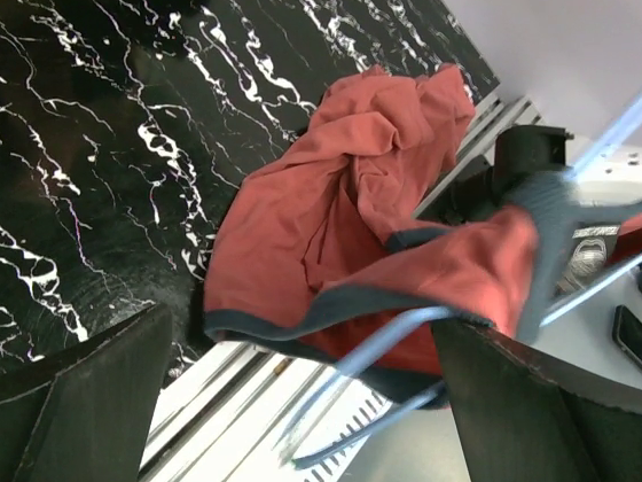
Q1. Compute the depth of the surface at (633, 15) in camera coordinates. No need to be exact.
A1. 63 centimeters.

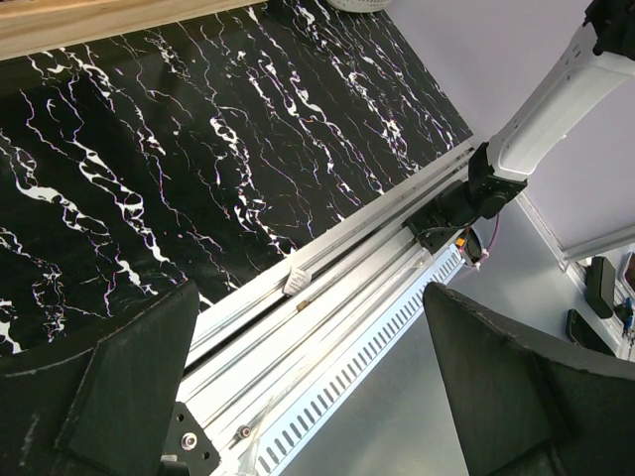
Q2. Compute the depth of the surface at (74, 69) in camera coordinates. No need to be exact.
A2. 42 centimeters.

